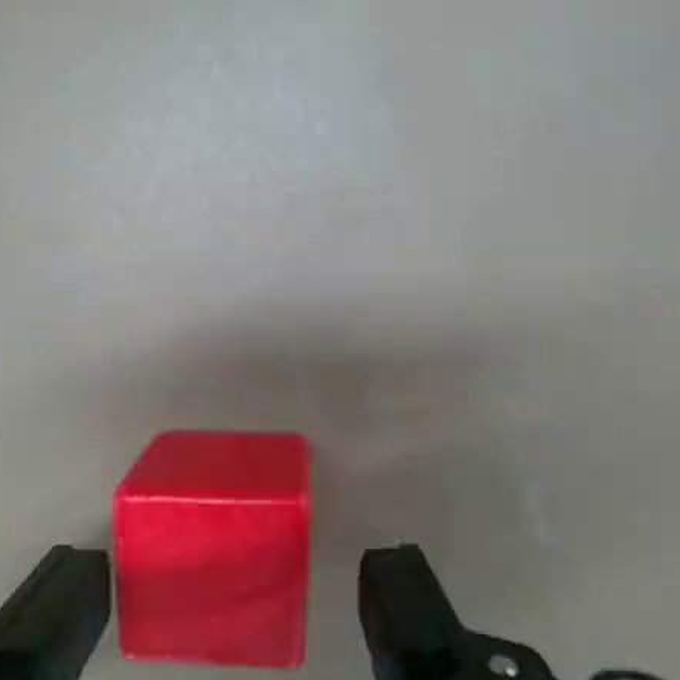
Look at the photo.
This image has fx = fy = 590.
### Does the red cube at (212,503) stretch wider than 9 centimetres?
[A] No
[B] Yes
[A]

